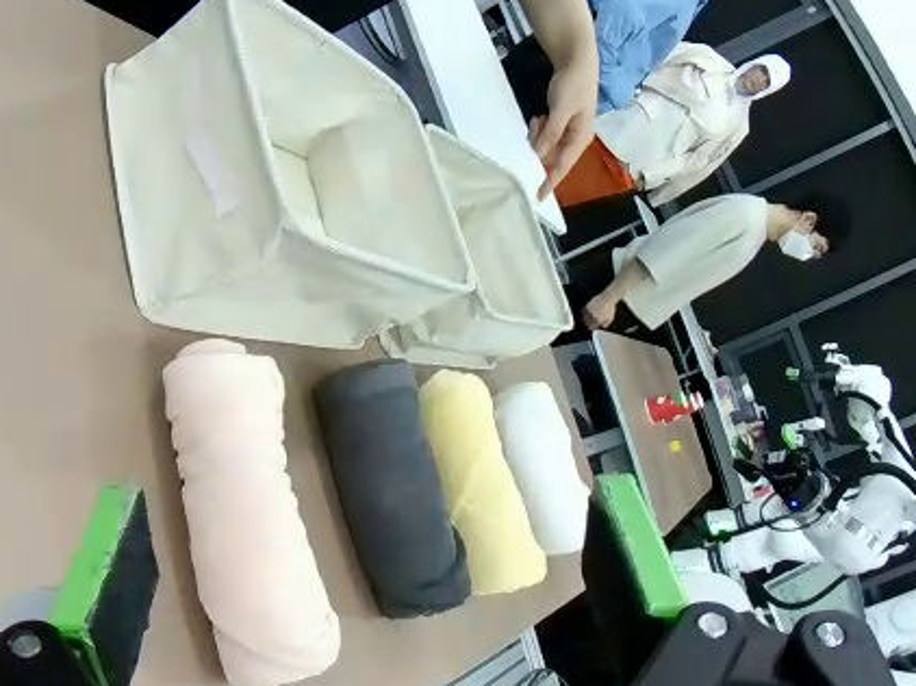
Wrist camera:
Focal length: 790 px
<question>For reaching the white towel at <537, 439>, does the yellow towel at <506, 563> go up or down in the picture?</question>
<answer>Up.</answer>
<question>Horizontally in the photo, is the path from the pale pink towel at <261, 587> to the yellow towel at <506, 563> to the right or to the left?</question>
<answer>Right.</answer>
<question>With respect to the camera, is the pale pink towel at <261, 587> moved farther or closer when it's brought to the white towel at <537, 439>?</question>
<answer>Farther.</answer>
<question>On the image's horizontal axis, does the pale pink towel at <261, 587> fall left or right of the dark grey towel at <411, 552>?</question>
<answer>Left.</answer>
<question>Horizontally, relative to the pale pink towel at <261, 587>, is the white towel at <537, 439> left or right in the picture?</question>
<answer>Right.</answer>
